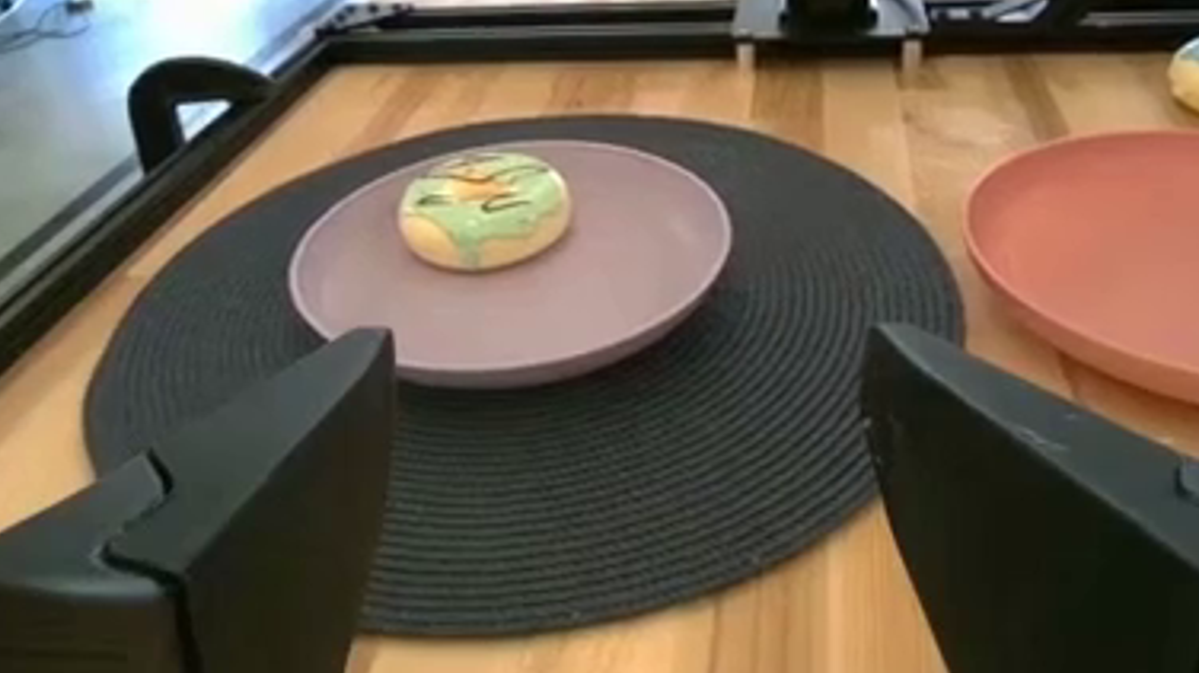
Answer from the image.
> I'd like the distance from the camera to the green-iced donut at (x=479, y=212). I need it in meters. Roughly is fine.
0.48 m, roughly.
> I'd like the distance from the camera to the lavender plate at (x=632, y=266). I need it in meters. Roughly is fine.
0.47 m, roughly.
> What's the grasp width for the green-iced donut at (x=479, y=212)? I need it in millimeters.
Around 81 mm, I'd say.
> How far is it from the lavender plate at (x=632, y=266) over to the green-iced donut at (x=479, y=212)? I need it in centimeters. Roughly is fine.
Roughly 7 cm.
